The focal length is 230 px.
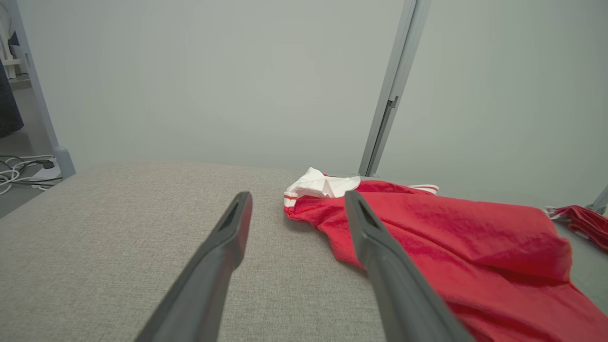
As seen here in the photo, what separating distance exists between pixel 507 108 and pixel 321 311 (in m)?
0.883

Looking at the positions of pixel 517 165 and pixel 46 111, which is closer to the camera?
pixel 46 111

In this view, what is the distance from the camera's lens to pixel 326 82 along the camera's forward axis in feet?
2.130

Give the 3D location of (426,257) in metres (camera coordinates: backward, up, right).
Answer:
(-0.245, -0.078, 0.129)

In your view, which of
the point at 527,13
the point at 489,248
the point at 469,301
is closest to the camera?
the point at 469,301

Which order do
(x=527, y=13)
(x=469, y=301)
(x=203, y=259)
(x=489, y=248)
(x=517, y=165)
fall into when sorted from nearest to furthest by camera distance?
(x=203, y=259) → (x=469, y=301) → (x=489, y=248) → (x=527, y=13) → (x=517, y=165)

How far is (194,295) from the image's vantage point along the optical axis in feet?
0.199

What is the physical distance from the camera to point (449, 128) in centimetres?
74.1

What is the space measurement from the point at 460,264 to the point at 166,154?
0.779 meters

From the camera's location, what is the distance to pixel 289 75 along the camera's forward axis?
635 millimetres

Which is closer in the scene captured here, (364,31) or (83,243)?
(83,243)

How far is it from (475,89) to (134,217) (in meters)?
0.891

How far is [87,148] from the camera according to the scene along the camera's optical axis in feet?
2.276

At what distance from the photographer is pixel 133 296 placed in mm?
197

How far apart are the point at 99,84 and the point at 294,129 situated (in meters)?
0.552

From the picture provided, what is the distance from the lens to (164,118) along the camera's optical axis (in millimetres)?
666

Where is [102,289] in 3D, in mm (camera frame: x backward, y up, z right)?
(-198, -93, -179)

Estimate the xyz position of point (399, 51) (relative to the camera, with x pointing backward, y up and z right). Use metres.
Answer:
(-0.625, 0.363, 0.258)

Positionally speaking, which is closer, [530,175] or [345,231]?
[345,231]

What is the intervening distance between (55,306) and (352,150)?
71.0 centimetres

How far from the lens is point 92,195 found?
0.314m

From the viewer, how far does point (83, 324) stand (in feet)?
0.562

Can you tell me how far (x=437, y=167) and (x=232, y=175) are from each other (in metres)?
0.709
